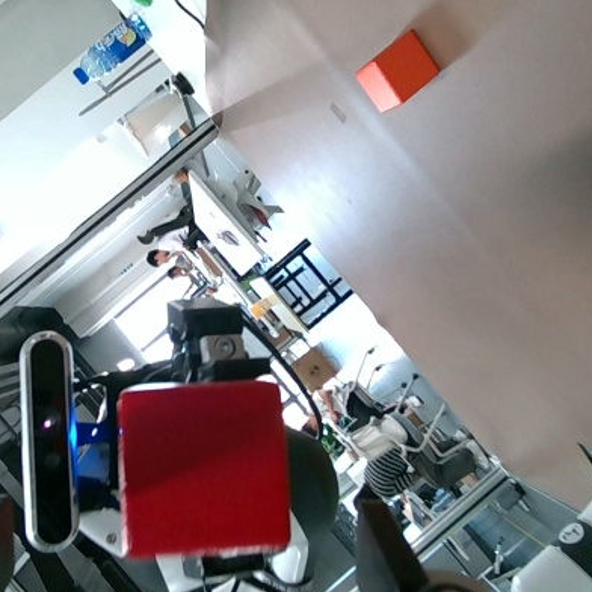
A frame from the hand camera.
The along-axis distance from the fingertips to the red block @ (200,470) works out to 4.0 centimeters.
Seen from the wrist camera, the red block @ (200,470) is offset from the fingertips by 0.1 centimeters right.
